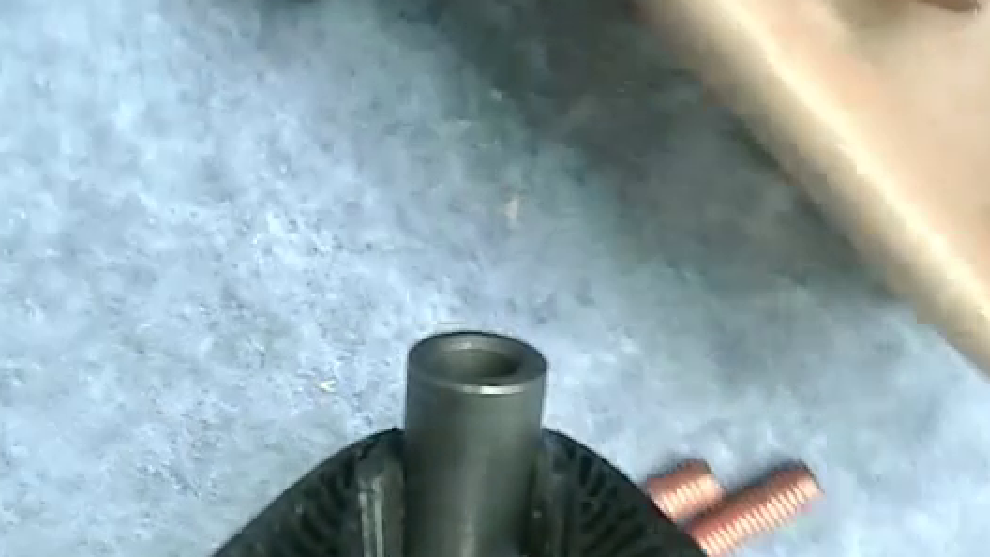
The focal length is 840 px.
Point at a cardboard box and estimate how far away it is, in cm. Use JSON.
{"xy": [799, 126], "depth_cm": 9.3}
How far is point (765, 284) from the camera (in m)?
0.153
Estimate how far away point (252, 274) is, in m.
0.151
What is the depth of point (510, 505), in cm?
11.3
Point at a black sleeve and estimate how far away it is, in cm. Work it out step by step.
Location: (471, 482)
Opposite edges: (403, 470), (536, 478)
Size in the image = √((536 - 403)² + (478 - 470)²) = 133 px
Real size ≈ 1.8 cm
Depth = focal length × real size / size in the image = 840 × 1.8 / 133 = 11.4 cm
